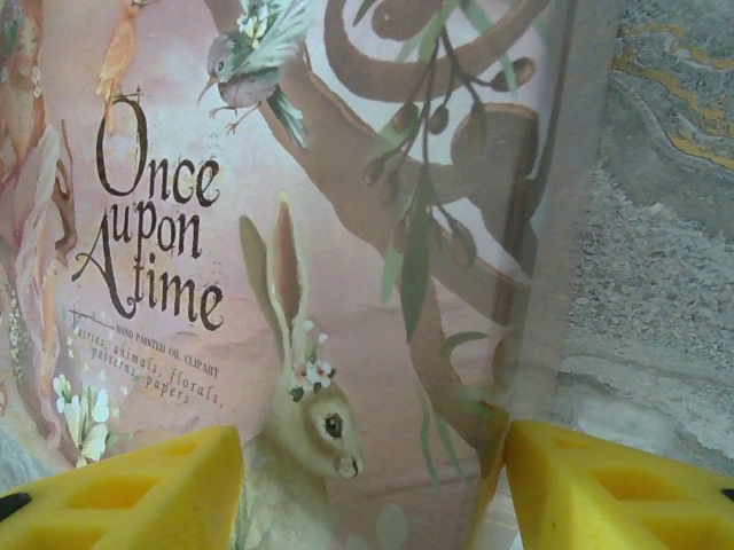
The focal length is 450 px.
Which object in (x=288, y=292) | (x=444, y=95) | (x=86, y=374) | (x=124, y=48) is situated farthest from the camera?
(x=86, y=374)

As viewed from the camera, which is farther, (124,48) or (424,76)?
(124,48)

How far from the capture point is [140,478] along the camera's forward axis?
71mm

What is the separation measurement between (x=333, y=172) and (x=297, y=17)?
0.032 meters

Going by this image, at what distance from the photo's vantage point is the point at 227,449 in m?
0.087

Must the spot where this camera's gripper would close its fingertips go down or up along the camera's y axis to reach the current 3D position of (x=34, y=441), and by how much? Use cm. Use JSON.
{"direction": "down", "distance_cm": 2.5}

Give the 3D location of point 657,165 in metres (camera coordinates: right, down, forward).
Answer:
(0.082, -0.031, 0.126)

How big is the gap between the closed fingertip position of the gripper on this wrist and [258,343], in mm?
32

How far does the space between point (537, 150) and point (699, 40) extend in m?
0.094

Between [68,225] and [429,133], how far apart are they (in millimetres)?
126

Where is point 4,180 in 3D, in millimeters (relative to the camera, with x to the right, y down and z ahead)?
(-135, -35, 164)

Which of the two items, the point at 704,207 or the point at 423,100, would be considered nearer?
the point at 423,100

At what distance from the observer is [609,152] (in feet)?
0.434

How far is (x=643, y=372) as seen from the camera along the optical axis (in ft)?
0.426

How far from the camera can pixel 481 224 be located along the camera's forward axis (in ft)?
0.221

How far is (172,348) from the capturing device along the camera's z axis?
0.113 meters

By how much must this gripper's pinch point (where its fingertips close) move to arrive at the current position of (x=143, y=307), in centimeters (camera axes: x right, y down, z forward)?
(-6.1, -2.7, 2.6)

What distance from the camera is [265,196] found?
0.092 m

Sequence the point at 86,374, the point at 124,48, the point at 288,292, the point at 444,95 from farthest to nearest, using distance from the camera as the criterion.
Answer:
1. the point at 86,374
2. the point at 124,48
3. the point at 288,292
4. the point at 444,95

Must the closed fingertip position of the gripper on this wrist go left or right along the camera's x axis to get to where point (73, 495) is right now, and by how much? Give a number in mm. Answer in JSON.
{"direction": "left", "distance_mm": 45}

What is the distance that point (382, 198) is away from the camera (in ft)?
0.250

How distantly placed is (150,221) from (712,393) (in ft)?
0.518

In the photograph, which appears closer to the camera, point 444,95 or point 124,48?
point 444,95

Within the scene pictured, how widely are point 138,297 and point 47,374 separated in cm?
6.6

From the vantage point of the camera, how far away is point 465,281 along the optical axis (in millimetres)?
69

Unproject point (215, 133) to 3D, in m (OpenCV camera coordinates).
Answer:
(-0.035, -0.032, 0.100)

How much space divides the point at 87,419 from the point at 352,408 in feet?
0.346
